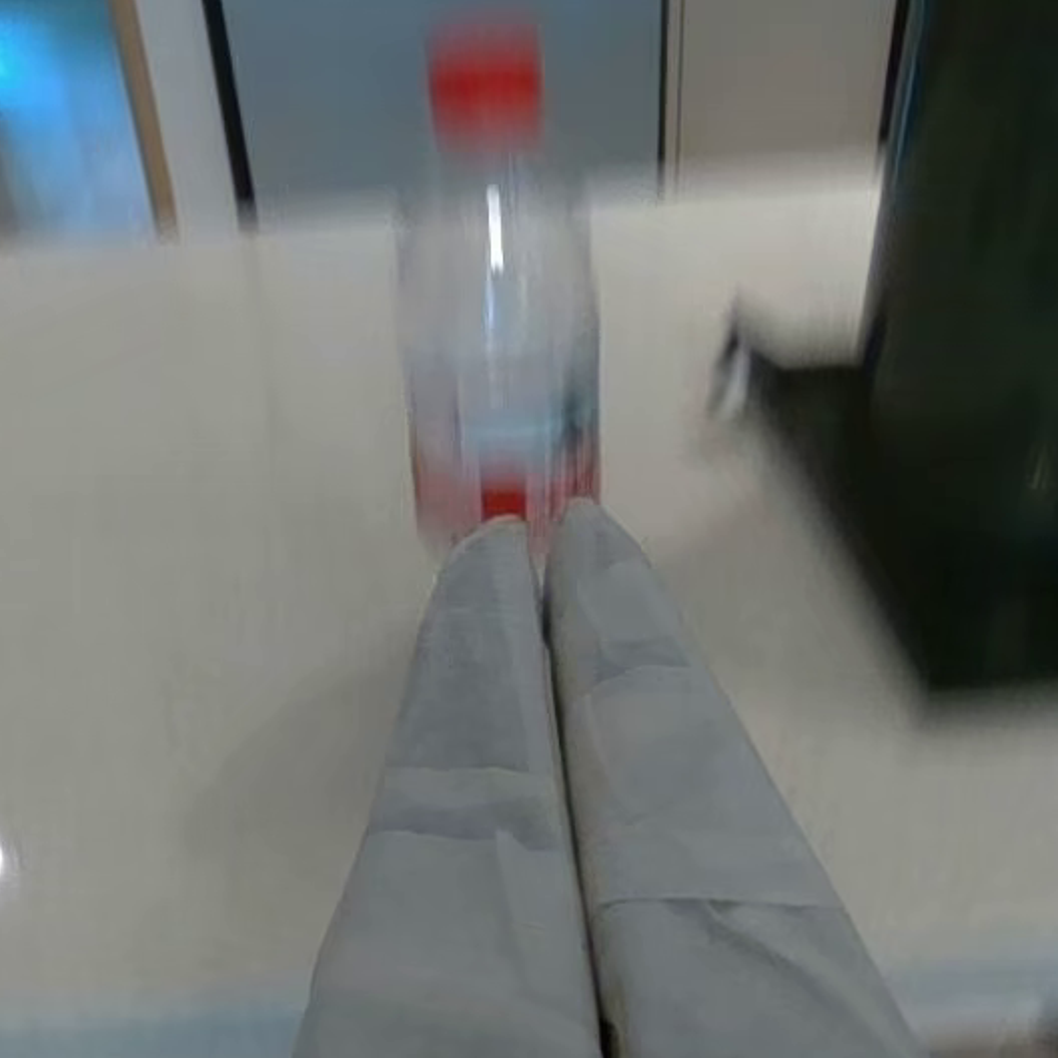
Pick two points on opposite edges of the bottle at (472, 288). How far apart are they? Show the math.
Real size ≈ 5.7 cm
Opposite edges: (399, 288), (592, 288)
Size in pixels = 592 - 399 = 193 px
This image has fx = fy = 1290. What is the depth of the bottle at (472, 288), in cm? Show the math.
Distance from the camera = focal length · real size / size in pixels = 1290 · 5.7 / 193 = 38.1 cm
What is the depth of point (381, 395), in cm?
63.0
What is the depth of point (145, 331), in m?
0.699
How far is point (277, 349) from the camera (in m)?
0.674
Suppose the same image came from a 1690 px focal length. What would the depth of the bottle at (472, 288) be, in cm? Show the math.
Distance from the camera = focal length · real size / size in pixels = 1690 · 5.7 / 193 = 49.9 cm
